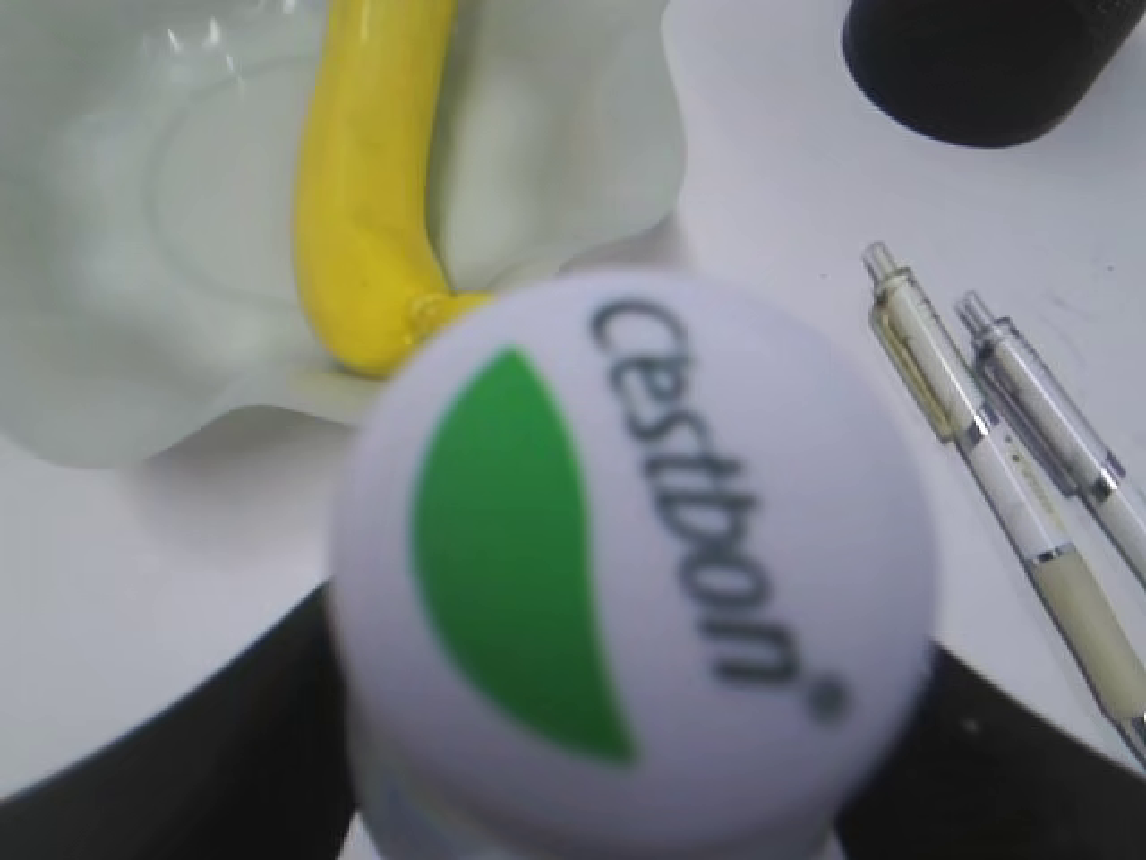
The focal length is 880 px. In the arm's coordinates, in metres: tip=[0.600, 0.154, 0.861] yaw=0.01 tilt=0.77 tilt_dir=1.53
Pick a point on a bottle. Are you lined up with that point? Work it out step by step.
Bottle: pixel (976, 72)
Going straight down, the gripper lands at: (569, 706)
Error right in the image ≈ 0.114 m
Error up in the image ≈ 0.171 m
Image right, in the arm's axes = (cos(yaw), sin(yaw)) = (cos(0.01), sin(0.01)) = (1.000, 0.010)
Image up, in the arm's axes = (-sin(yaw), cos(yaw)) = (-0.010, 1.000)
Move = error right * image right + error up * image up = 0.114 * (1.000, 0.010) + 0.171 * (-0.010, 1.000) = (0.112, 0.172) m
Goal = tip + move = (0.600, 0.154) + (0.112, 0.172) = (0.712, 0.326) m
Length of the move = sqrt(0.112^2 + 0.172^2) = 0.205 m
Lined up (within 0.02 m)? 0.205 >= 0.02, so no
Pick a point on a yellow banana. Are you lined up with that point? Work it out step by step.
Yellow banana: pixel (376, 296)
Going straight down, the gripper lands at: (569, 706)
Error right in the image ≈ -0.045 m
Error up in the image ≈ 0.082 m
Image right, in the arm's axes = (cos(yaw), sin(yaw)) = (cos(0.01), sin(0.01)) = (1.000, 0.010)
Image up, in the arm's axes = (-sin(yaw), cos(yaw)) = (-0.010, 1.000)
Move = error right * image right + error up * image up = -0.045 * (1.000, 0.010) + 0.082 * (-0.010, 1.000) = (-0.046, 0.082) m
Goal = tip + move = (0.600, 0.154) + (-0.046, 0.082) = (0.554, 0.236) m
Length of the move = sqrt((-0.046)^2 + 0.082^2) = 0.094 m
Lined up (within 0.02 m)? 0.094 >= 0.02, so no
